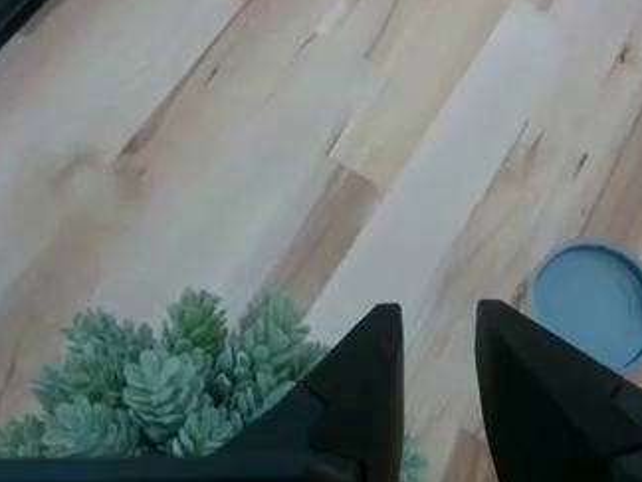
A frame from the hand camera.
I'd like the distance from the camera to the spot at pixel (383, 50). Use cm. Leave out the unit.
36.8

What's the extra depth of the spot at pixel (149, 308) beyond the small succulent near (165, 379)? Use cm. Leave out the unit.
14.4

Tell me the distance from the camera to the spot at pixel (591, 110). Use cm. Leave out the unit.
35.3

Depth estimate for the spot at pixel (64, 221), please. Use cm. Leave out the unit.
34.0

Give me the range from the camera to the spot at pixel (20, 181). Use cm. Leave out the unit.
34.7

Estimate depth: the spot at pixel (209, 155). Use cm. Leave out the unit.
34.9

